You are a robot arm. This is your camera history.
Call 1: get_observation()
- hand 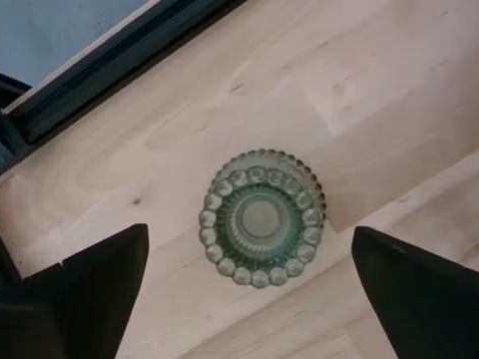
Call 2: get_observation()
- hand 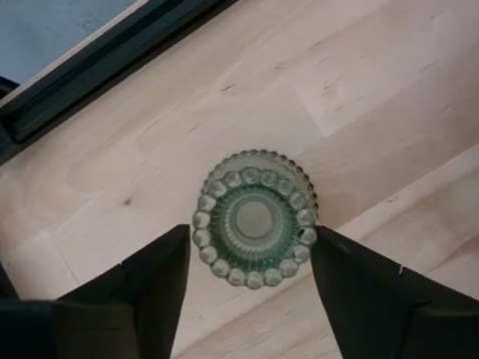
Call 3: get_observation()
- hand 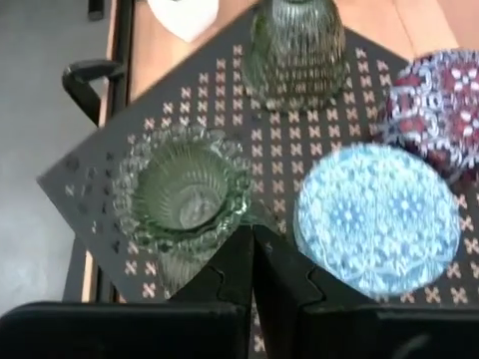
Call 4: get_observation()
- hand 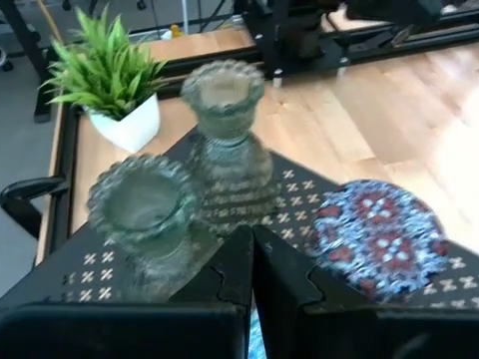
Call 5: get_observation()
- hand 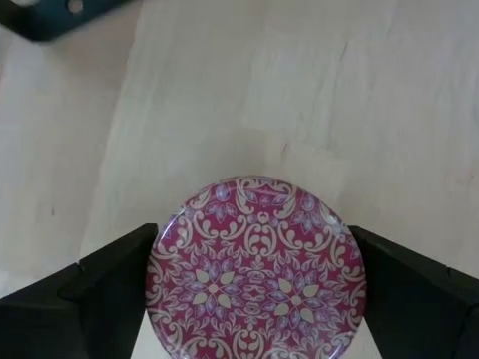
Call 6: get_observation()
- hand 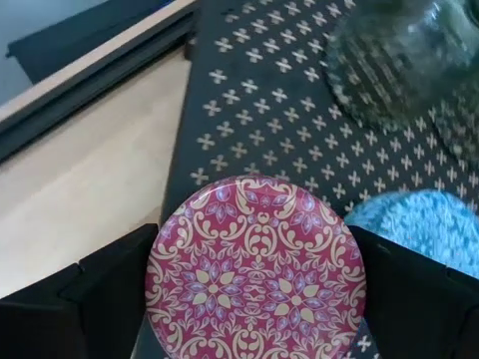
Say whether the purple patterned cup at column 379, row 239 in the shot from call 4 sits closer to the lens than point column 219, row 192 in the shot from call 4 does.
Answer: Yes.
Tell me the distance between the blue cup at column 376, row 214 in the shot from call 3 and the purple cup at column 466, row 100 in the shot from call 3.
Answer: 7 cm.
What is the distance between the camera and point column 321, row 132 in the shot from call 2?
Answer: 19 cm.
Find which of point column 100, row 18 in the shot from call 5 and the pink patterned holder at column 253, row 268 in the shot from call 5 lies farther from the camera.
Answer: Point column 100, row 18 in the shot from call 5.
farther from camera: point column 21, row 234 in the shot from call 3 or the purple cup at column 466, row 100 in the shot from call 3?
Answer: Point column 21, row 234 in the shot from call 3.
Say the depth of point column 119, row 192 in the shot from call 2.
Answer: 20 cm.
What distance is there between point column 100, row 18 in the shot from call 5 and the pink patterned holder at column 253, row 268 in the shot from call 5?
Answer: 11 cm.
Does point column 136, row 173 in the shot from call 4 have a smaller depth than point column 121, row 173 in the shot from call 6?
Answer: Yes.
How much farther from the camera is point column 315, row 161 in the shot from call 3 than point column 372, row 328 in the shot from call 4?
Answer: 15 cm.
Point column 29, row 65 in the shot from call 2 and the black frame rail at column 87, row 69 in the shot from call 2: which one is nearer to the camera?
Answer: The black frame rail at column 87, row 69 in the shot from call 2.
